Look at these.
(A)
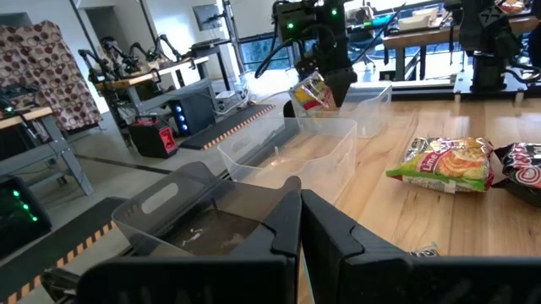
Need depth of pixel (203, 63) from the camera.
3.14 meters.
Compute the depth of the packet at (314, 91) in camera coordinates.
The camera is 0.60 meters from the packet at (314, 91).
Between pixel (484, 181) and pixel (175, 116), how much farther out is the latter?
2.67 meters, approximately.
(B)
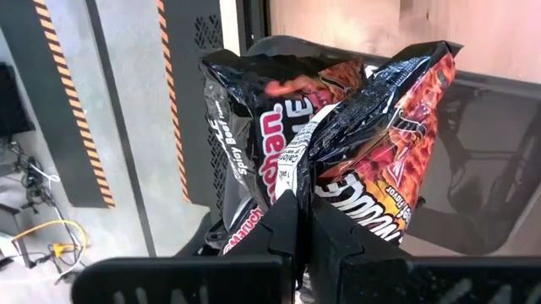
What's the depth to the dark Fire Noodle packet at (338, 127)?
Roughly 0.11 meters from the viewpoint.
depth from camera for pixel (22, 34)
That's 1.61 meters.
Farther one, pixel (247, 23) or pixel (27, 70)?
Pixel (27, 70) is further.
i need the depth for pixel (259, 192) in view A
0.40 meters or so.
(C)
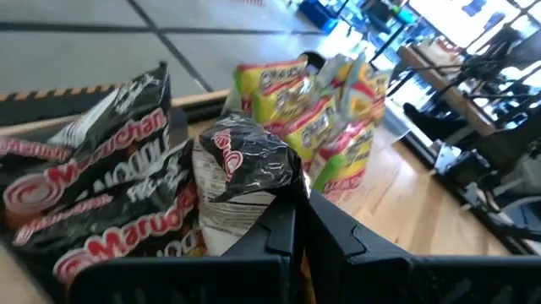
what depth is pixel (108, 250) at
The camera is 0.14 meters from pixel (108, 250).
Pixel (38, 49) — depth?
1.24 meters.
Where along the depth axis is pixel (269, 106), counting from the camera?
I'd estimate 0.29 meters.
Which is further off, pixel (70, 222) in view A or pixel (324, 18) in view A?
Pixel (70, 222) in view A is further.
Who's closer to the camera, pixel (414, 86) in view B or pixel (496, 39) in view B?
It's pixel (414, 86) in view B.
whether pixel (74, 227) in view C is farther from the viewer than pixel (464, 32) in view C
no
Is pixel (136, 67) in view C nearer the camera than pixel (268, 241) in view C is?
no
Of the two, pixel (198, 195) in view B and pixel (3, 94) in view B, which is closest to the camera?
Pixel (198, 195) in view B is closer to the camera.
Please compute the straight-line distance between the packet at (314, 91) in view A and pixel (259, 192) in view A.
The distance is about 0.30 meters.
